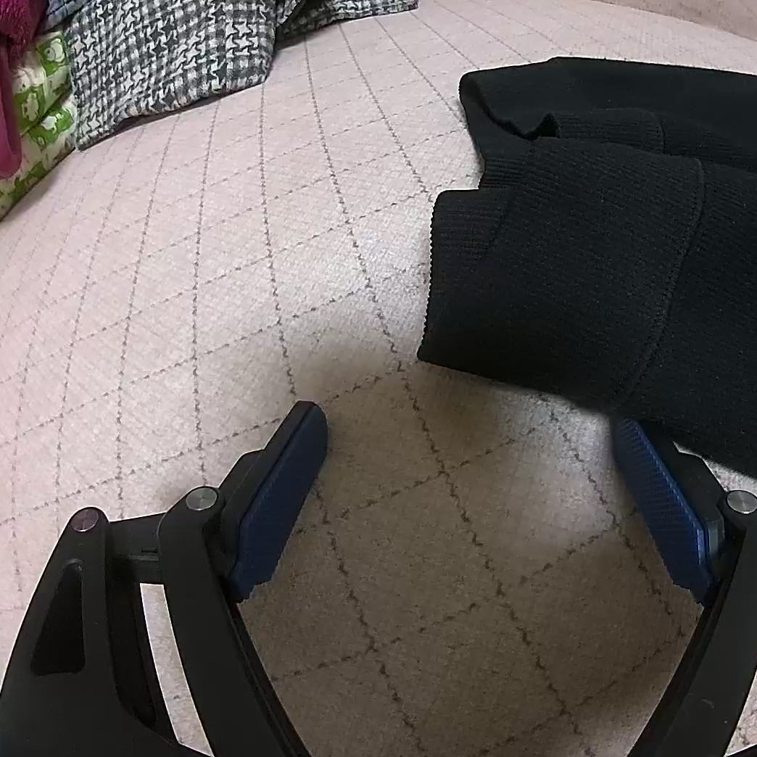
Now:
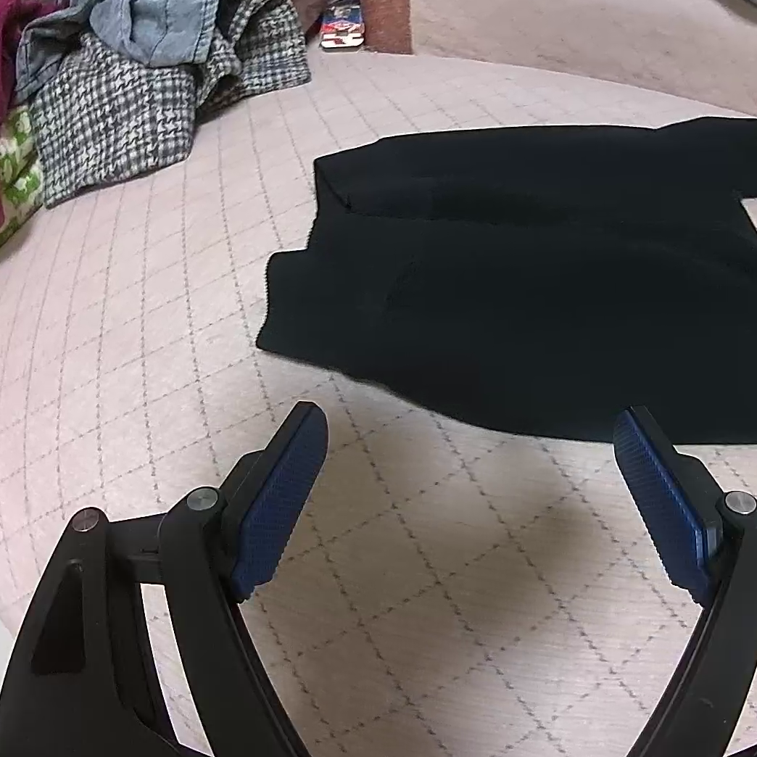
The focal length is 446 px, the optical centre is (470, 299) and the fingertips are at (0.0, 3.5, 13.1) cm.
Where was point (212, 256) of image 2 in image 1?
[308, 200]
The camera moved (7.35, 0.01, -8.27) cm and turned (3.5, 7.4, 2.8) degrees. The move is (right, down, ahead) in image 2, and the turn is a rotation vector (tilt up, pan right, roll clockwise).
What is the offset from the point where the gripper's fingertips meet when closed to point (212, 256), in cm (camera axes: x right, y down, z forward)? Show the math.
Same point in image 1: (308, 200)
Lens distortion: too large to triangulate
Depth by eye ≈ 25.0 cm
Right of the camera ≈ -16.5 cm
Down from the camera ≈ -2.8 cm
Offset = (right, down, depth) − fingertips = (-16.5, -2.8, 25.0) − (0.0, 3.5, 13.1) = (-16.5, -6.3, 11.9) cm
Is that point where the fingertips would close? no
